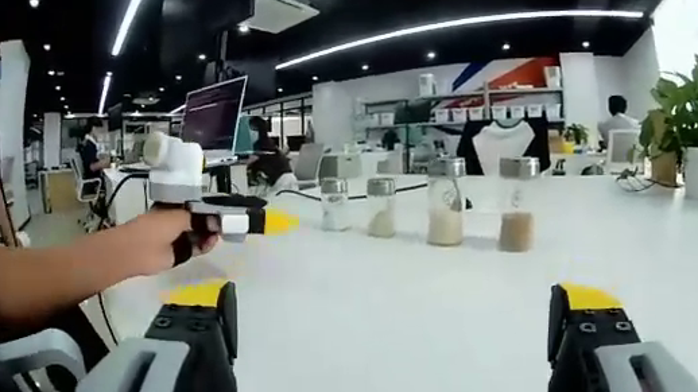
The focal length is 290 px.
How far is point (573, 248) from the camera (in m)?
0.321
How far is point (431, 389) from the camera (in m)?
0.130
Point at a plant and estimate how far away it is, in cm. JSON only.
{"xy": [577, 132], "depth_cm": 265.8}
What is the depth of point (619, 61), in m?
3.788
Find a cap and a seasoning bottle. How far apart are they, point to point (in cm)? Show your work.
Cap: at (523, 167), depth ≈ 33.4 cm
Seasoning bottle: at (445, 170), depth ≈ 37.9 cm
Offset in the image plane ≈ 9.4 cm
Depth offset = 37.9 − 33.4 = 4.5 cm
Straight-line distance = √(offset in the image plane² + depth offset²) = √(9.4² + 4.5²) = 10.4 cm
